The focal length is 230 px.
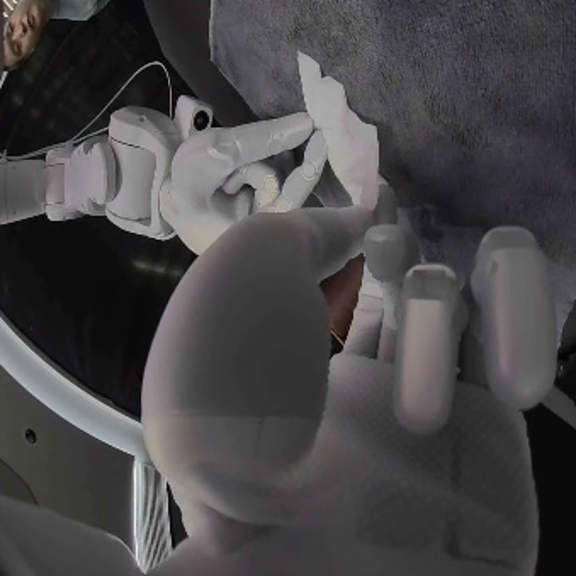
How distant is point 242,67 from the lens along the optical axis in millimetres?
177

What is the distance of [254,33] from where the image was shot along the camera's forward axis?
122 millimetres

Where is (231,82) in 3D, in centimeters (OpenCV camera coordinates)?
(-7.5, -19.1, 22.7)

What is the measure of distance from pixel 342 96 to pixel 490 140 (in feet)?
0.277

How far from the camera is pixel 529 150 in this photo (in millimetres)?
43

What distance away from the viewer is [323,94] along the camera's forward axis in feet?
0.399

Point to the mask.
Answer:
[338,135]

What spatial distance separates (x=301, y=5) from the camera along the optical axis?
7.7 cm

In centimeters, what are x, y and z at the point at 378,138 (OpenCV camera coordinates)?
(5.0, -6.9, 11.3)

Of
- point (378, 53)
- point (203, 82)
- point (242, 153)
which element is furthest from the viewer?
point (203, 82)

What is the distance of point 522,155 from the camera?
47 millimetres

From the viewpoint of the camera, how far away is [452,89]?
0.055 m

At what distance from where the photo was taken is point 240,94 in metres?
0.235

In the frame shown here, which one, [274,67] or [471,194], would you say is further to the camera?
[274,67]

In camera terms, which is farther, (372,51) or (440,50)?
(372,51)

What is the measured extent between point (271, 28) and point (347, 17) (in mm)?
66

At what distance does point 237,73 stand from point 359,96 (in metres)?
0.168

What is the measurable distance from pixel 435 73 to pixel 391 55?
0.066 feet
